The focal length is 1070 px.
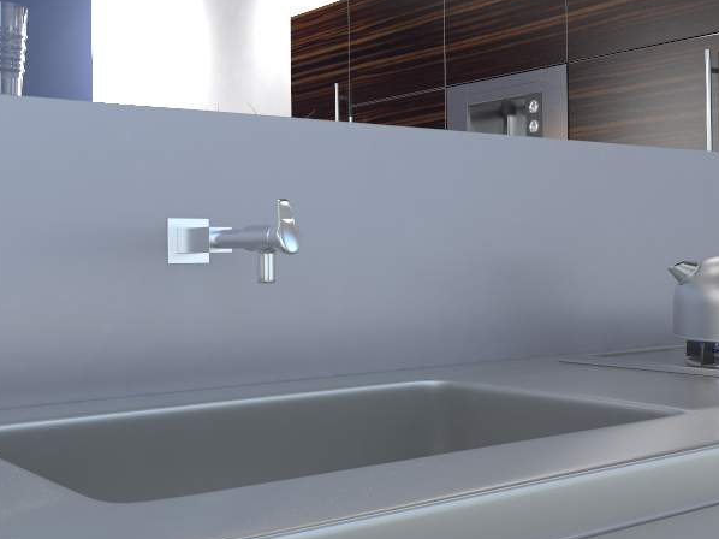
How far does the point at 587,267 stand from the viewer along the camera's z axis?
197cm

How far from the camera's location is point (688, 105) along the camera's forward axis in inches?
158

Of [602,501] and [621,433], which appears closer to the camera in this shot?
[602,501]

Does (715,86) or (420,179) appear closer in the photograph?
(420,179)

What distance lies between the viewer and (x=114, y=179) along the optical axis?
1.42 meters

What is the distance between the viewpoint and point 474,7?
4.96 meters

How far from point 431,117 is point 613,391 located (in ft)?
12.9

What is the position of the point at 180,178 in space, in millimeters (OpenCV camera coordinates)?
(-247, -126, 1481)

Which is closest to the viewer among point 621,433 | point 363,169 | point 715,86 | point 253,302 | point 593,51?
point 621,433

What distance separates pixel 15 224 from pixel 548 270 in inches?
37.6

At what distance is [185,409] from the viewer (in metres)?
1.37

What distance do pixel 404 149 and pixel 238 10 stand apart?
5.44m

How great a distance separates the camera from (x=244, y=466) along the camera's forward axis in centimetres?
142

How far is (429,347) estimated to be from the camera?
174 cm

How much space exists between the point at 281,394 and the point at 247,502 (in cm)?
65

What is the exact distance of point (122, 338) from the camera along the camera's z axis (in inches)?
56.4

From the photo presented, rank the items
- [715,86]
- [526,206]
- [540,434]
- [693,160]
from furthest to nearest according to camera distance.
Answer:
1. [715,86]
2. [693,160]
3. [526,206]
4. [540,434]

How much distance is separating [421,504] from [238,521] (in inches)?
5.5

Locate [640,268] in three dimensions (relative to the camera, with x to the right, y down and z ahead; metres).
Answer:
(0.55, 0.00, 2.06)

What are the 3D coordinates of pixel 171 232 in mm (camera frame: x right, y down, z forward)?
(-258, -51, 1471)

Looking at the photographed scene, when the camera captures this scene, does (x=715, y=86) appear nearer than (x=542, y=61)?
Yes

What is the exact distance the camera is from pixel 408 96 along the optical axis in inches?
212

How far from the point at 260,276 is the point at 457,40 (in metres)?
3.96
